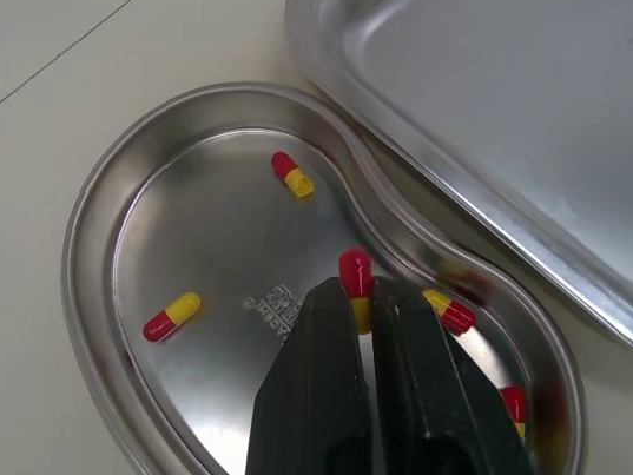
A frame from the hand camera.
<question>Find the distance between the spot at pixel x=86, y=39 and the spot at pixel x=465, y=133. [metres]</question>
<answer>0.179 metres</answer>
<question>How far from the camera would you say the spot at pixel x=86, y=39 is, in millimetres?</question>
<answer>219 millimetres</answer>
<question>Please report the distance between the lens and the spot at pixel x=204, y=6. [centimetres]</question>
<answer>21.8 centimetres</answer>
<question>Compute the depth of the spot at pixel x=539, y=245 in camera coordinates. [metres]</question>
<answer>0.142 metres</answer>
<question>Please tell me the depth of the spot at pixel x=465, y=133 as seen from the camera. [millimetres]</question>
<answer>184 millimetres</answer>
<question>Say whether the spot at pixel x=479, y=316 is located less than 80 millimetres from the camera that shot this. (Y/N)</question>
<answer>N</answer>
